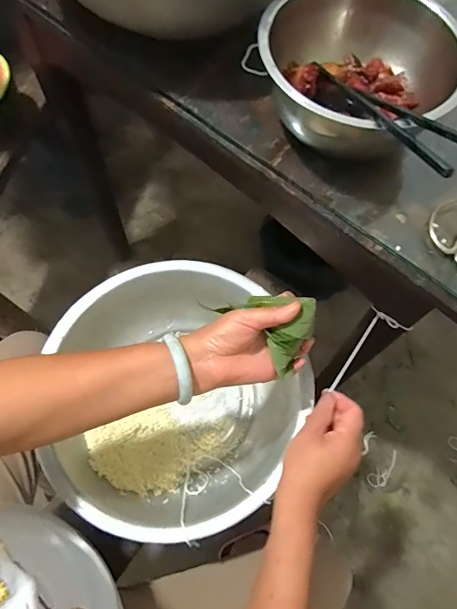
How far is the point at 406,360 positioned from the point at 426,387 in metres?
0.094

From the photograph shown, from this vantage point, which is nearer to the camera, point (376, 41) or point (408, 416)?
point (376, 41)

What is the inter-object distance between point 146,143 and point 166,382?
3.668ft

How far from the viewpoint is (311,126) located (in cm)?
40.3

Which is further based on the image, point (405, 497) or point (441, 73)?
point (405, 497)

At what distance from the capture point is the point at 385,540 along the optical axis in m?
0.965

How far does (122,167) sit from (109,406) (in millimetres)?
1118

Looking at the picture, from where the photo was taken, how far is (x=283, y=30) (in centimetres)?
40.9

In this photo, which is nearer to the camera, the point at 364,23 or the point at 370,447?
the point at 364,23

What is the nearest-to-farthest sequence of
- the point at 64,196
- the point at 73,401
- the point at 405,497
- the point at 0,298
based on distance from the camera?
1. the point at 73,401
2. the point at 0,298
3. the point at 405,497
4. the point at 64,196

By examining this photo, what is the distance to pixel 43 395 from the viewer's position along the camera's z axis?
361 millimetres

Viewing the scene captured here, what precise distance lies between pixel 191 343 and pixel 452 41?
1.258ft

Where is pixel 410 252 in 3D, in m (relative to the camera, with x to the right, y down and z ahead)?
(0.175, -0.050, 0.374)

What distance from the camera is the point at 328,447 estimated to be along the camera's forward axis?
40.8 cm

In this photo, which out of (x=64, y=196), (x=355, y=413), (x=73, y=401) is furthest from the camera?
(x=64, y=196)

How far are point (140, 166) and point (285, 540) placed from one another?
48.26 inches

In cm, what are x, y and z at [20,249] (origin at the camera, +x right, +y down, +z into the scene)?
(-64.0, -17.1, 126.9)

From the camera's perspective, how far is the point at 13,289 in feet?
3.913

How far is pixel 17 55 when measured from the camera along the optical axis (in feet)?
2.728

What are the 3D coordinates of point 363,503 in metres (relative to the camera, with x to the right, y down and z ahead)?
(0.349, 0.512, 1.003)

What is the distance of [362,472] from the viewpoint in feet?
3.390

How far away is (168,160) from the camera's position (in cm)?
143.0

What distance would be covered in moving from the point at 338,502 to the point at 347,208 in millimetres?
855
